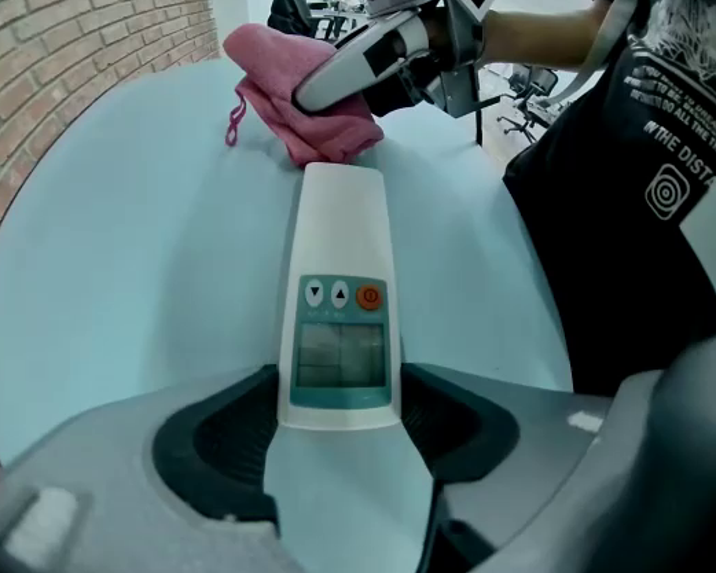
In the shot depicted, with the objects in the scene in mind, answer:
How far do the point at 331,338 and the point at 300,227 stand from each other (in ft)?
0.191

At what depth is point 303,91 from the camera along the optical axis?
10.1 cm

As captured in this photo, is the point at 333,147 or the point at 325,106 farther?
the point at 333,147

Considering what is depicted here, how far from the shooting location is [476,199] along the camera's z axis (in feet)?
0.571

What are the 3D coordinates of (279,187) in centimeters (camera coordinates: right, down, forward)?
(-5.7, -7.2, 13.5)

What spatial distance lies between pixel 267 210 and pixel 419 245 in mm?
109

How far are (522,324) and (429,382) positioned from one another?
121 millimetres

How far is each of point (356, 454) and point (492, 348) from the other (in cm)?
10.7

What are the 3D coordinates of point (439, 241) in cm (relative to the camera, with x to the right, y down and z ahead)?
(6.0, -3.3, 14.8)

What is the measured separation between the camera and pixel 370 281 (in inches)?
3.98

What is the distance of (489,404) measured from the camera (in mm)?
54

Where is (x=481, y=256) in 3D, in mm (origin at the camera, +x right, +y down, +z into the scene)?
(98, -22, 152)

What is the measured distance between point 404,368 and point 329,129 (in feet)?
0.537

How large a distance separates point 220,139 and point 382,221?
17.7 centimetres

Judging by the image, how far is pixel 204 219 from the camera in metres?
0.116

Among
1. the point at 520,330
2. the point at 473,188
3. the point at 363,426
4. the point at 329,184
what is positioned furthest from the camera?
the point at 473,188

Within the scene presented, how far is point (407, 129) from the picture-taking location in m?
0.193

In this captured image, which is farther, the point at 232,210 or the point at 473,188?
the point at 473,188

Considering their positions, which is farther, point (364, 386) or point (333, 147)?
point (333, 147)

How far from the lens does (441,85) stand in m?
0.118

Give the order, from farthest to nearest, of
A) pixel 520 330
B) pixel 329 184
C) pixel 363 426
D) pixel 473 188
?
1. pixel 473 188
2. pixel 520 330
3. pixel 329 184
4. pixel 363 426

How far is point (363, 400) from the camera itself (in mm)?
87

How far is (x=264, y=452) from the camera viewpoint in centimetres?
7.3
